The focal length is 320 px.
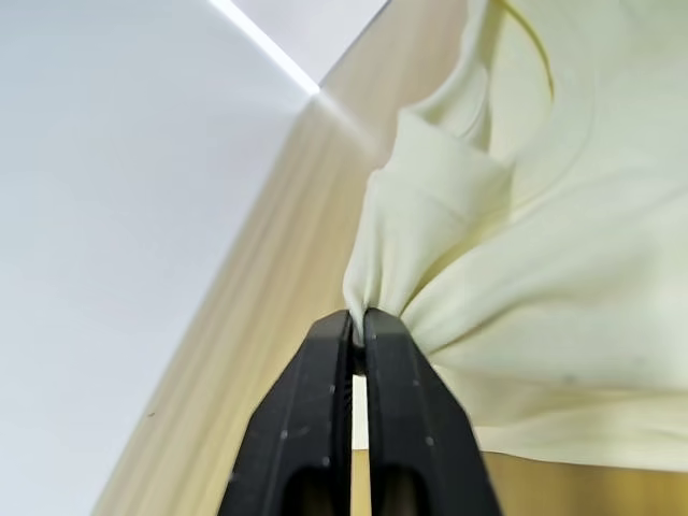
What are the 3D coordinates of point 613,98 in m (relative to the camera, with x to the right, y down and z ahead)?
(0.138, -0.094, 0.169)

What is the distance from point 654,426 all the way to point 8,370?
71.2 cm

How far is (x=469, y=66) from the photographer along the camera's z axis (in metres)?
0.210

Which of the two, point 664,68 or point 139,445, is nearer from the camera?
point 664,68

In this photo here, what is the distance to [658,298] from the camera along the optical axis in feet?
0.400

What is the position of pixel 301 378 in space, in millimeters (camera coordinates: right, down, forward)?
(-10, 21, 67)

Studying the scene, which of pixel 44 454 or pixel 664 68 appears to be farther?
pixel 44 454

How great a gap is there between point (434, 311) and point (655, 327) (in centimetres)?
8.8

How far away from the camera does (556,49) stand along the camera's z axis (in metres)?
0.195

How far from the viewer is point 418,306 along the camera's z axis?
3.83 inches

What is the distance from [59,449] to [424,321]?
0.660 m

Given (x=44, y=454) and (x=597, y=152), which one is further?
(x=44, y=454)

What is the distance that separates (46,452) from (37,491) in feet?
0.184

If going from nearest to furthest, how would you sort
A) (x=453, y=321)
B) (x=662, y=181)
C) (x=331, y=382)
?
(x=331, y=382), (x=453, y=321), (x=662, y=181)

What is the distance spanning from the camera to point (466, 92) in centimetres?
20.4

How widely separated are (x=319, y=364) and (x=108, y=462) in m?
0.667

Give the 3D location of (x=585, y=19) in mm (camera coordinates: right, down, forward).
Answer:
(143, -157, 194)

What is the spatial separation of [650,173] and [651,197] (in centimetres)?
1.5

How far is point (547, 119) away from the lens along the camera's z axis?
0.588 ft

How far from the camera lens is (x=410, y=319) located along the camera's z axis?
0.097 metres

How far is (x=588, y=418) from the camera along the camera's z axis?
121 millimetres

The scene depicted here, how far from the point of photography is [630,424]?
117 mm

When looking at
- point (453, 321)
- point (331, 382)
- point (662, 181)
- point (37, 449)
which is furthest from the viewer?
point (37, 449)
